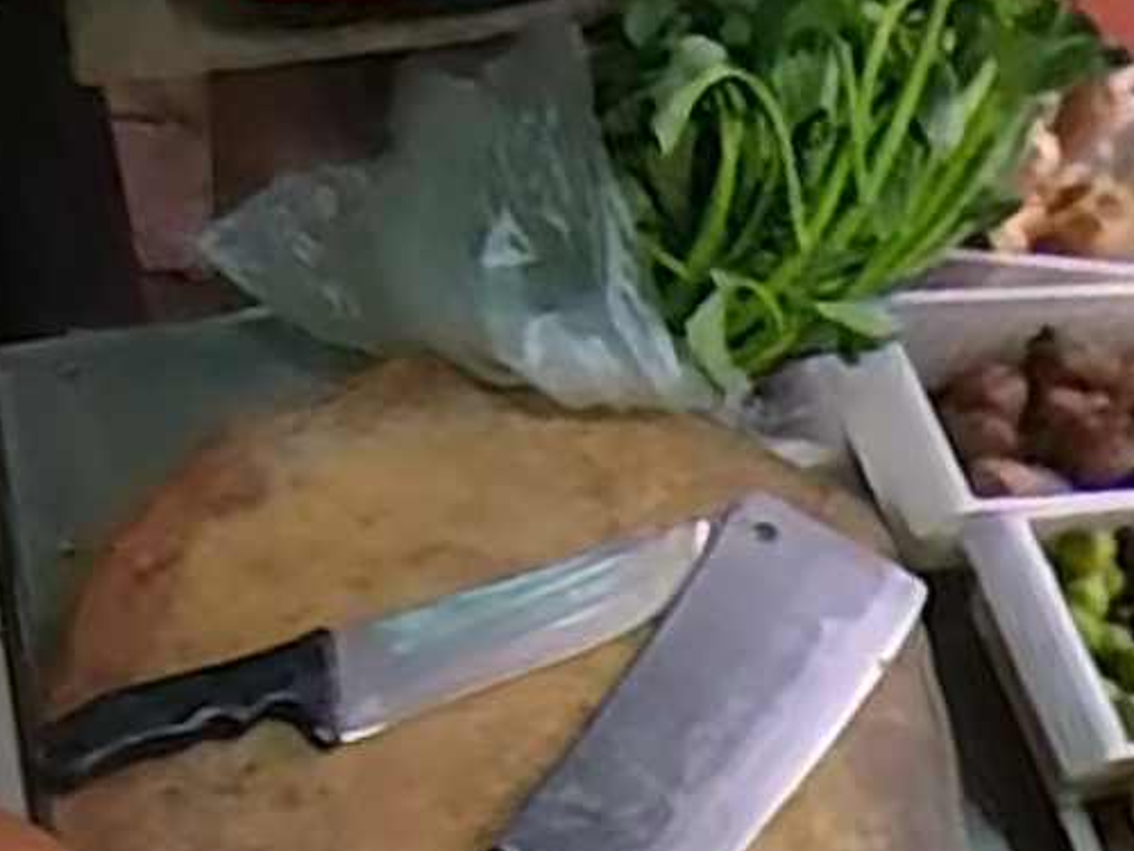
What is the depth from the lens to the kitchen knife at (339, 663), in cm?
78.3
